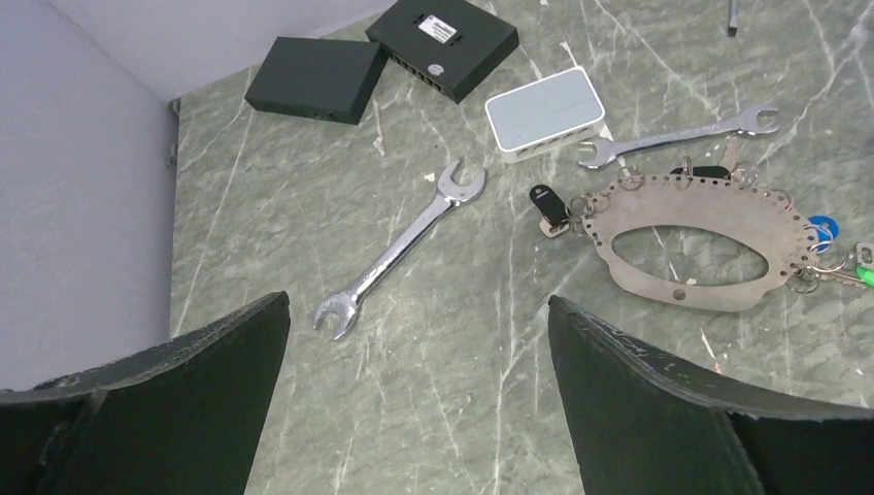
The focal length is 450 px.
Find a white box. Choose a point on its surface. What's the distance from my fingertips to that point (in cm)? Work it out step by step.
Where the fingertips would meet: at (417, 302), depth ≈ 14.9 cm
White box: at (544, 116), depth ≈ 43.0 cm
Ahead = object depth - fingertip depth = 43.0 - 14.9 = 28.1 cm
Right of the fingertips ≈ 11.2 cm
Down from the fingertips ≈ -14.8 cm
Distance = √(ahead² + right² + down²) = √(28.1² + 11.2² + (-14.8)²) = 33.7 cm
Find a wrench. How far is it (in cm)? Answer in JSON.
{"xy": [741, 123], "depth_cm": 39.3}
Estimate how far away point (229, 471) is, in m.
0.107
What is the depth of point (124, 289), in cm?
48.1
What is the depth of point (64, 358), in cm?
39.7
